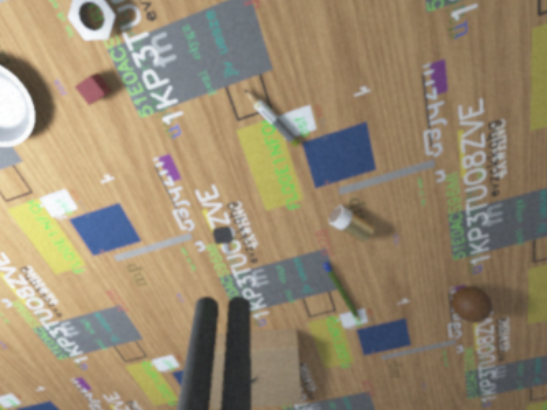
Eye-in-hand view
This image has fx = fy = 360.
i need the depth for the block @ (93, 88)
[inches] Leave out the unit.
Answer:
14.0
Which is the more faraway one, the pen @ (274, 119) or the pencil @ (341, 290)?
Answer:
pencil
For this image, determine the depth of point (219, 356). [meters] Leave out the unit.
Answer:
0.520
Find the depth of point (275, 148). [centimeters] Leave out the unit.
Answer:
41.8
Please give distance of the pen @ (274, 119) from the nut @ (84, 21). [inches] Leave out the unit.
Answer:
8.3
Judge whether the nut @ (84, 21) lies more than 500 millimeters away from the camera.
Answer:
No.
